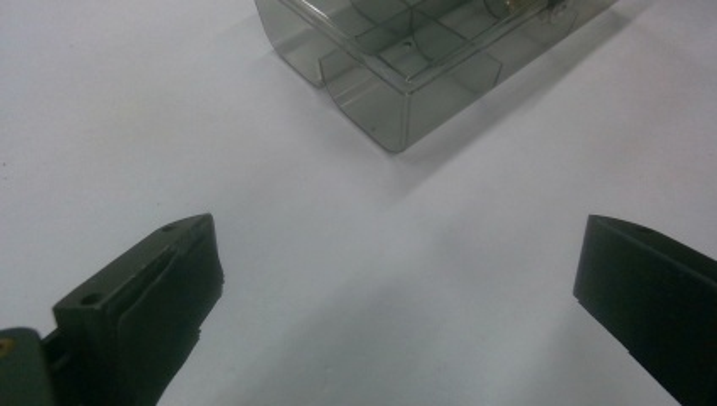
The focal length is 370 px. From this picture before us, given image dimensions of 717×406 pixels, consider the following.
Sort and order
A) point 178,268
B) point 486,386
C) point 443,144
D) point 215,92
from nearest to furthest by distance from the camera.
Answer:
point 178,268, point 486,386, point 443,144, point 215,92

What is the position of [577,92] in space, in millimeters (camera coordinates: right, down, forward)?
(115, -58, 190)

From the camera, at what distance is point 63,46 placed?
233 millimetres

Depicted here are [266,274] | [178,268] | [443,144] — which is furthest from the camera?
[443,144]

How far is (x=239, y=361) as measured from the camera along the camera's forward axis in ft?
0.431

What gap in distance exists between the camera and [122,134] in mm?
191

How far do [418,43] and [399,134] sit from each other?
0.266 ft

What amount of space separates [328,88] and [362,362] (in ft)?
0.427

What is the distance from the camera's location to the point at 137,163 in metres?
0.181

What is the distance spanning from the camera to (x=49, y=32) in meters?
0.241

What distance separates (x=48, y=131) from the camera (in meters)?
0.195

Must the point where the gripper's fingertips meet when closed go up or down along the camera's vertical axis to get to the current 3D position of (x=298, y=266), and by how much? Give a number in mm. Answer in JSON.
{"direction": "down", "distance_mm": 19}

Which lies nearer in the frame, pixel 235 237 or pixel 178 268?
pixel 178 268

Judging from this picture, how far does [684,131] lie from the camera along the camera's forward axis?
0.174 m

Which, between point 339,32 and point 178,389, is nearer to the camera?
point 178,389

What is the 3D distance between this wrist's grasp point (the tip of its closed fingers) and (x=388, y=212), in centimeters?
4.7

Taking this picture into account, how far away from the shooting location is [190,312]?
7.5 cm

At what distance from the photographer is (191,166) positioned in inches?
7.00

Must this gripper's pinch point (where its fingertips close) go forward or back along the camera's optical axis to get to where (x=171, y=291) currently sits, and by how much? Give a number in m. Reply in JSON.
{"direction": "back", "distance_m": 0.044}

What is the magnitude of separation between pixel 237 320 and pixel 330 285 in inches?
1.48

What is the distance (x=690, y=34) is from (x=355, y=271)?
0.774 feet

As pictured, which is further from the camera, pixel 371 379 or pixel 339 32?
pixel 339 32

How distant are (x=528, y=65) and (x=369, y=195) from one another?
122 millimetres

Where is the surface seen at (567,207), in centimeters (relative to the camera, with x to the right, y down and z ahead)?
(9.0, 0.2, 15.6)

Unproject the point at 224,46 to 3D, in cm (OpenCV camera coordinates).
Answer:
(-8.2, -9.6, 22.5)

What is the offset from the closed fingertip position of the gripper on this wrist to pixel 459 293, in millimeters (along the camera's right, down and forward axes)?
(28, 28, 27)

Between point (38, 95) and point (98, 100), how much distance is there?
3.9 centimetres
